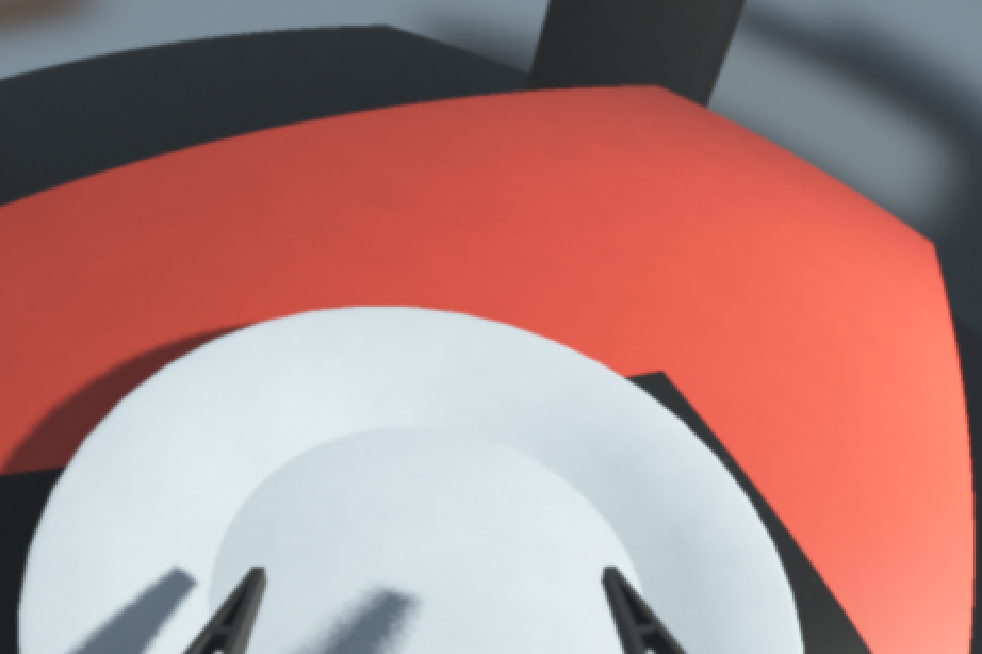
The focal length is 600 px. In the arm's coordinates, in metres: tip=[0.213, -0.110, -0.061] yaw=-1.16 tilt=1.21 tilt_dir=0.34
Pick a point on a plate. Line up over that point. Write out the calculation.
Plate: pixel (405, 608)
Spot straight below the gripper: (418, 617)
Error right in the picture: about -0.003 m
Error up in the picture: about 0.003 m
Picture right, in the arm's axes = (cos(yaw), sin(yaw)) = (cos(-1.16), sin(-1.16)) = (0.399, -0.917)
Picture up, in the arm's axes = (-sin(yaw), cos(yaw)) = (0.917, 0.399)
Move = error right * picture right + error up * picture up = -0.003 * (0.399, -0.917) + 0.003 * (0.917, 0.399) = (0.002, 0.004) m
New position = tip + move = (0.213, -0.110) + (0.002, 0.004) = (0.215, -0.106) m
Distance to move = sqrt(0.002^2 + 0.004^2) = 0.004 m
Lined up to begin with (within 0.02 m)? 0.004 < 0.02, so yes
